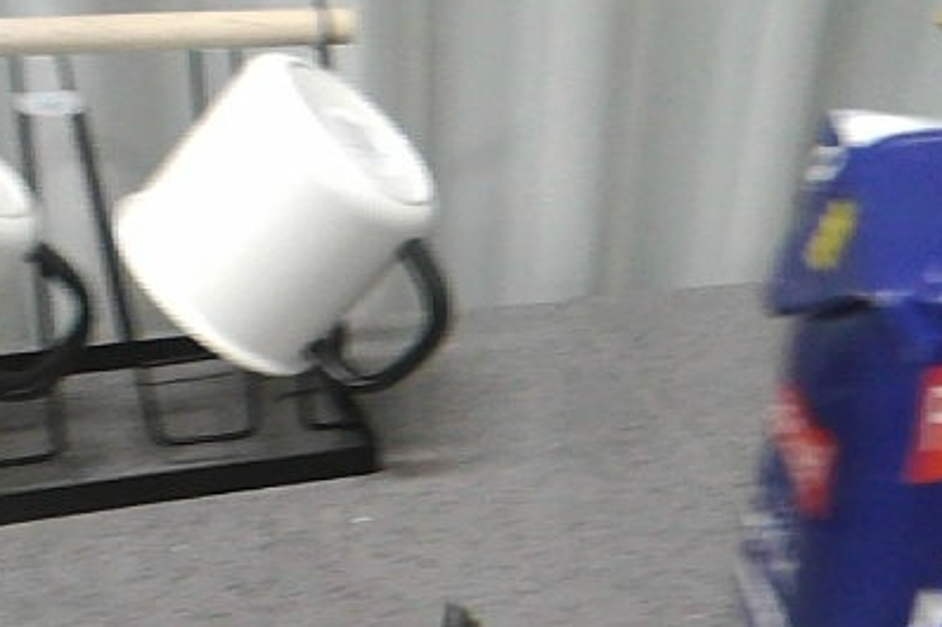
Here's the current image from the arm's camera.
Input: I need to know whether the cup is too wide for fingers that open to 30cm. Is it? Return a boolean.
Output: false
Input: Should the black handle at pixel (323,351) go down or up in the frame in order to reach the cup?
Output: up
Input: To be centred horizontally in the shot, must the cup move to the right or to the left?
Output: right
